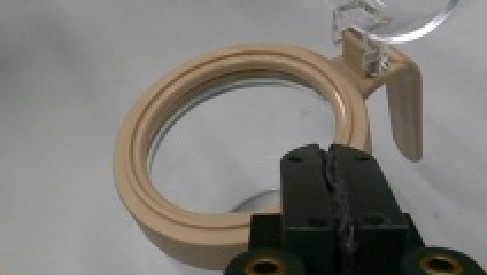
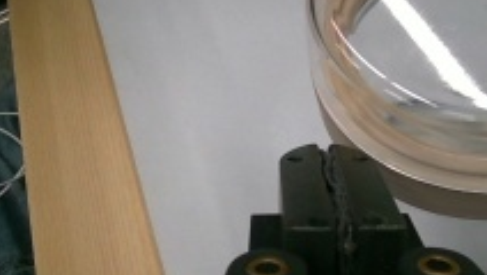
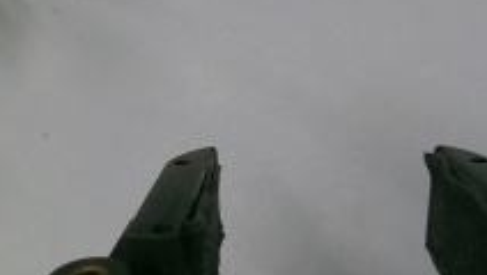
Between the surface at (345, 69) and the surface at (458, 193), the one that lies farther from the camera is the surface at (345, 69).
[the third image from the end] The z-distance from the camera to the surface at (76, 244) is 25.6 centimetres.
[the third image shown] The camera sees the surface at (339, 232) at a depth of 14.4 centimetres.
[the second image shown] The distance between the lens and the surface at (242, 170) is 21.7 centimetres.
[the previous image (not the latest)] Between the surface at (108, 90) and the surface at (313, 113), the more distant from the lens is the surface at (108, 90).
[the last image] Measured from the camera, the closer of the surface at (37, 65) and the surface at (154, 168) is the surface at (154, 168).
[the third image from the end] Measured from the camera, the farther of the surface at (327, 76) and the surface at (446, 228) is the surface at (446, 228).
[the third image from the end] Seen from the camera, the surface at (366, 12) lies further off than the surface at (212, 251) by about 2.3 centimetres.
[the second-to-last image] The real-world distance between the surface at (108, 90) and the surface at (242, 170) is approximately 9.2 centimetres.
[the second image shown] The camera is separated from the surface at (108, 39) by 27.7 centimetres.
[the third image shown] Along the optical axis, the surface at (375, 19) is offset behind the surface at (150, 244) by 11.7 centimetres.
